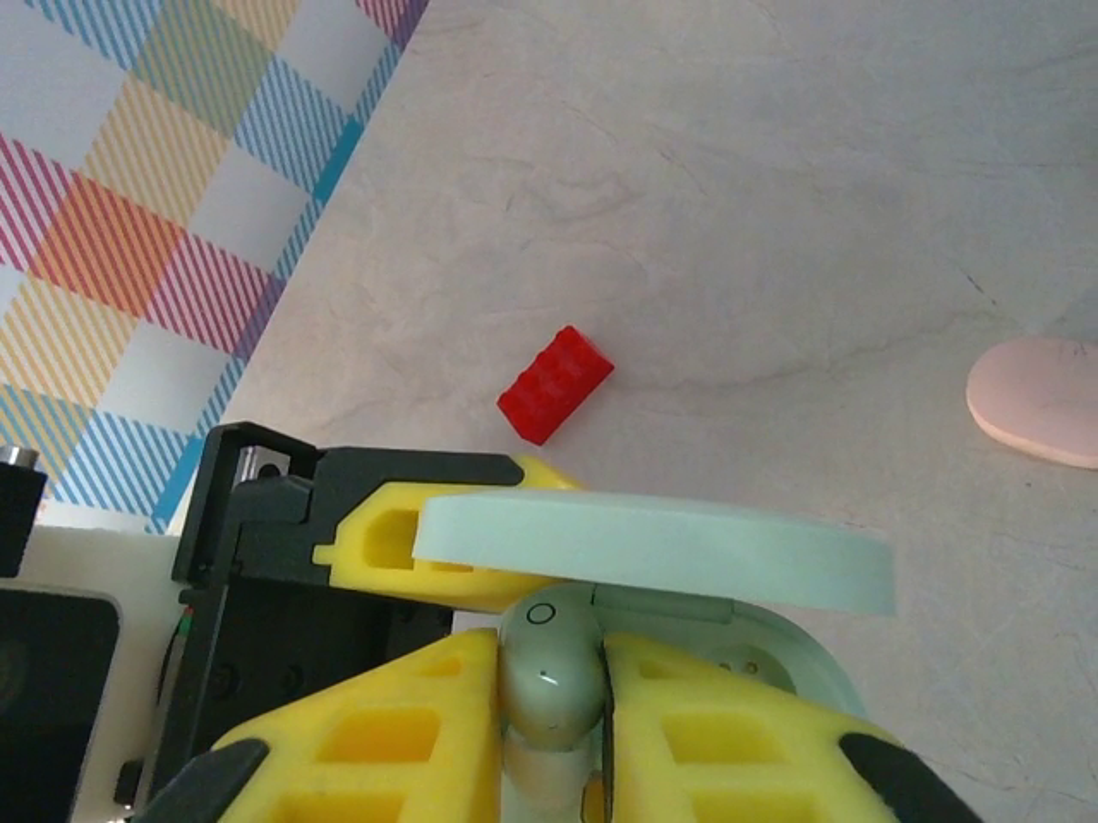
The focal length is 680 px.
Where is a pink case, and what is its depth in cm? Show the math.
Position in the image: (1038, 398)
Edges: (1031, 336), (1031, 455)
Apparent size = 455 − 336 = 119 px
Physical size ≈ 4.4 cm
Depth = focal length × physical size / apparent size = 680 × 4.4 / 119 = 25.1 cm
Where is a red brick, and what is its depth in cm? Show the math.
Position in the image: (555, 381)
Edges: (513, 427), (592, 344)
Apparent size = √((592 − 513)² + (427 − 344)²) = 115 px
Physical size ≈ 6.4 cm
Depth = focal length × physical size / apparent size = 680 × 6.4 / 115 = 37.8 cm
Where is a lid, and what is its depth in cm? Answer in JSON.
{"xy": [654, 551], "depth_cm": 6.7}
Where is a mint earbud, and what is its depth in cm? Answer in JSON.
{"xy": [551, 662], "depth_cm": 8.3}
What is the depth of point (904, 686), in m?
0.259
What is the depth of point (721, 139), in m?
0.385
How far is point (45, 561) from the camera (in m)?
0.113
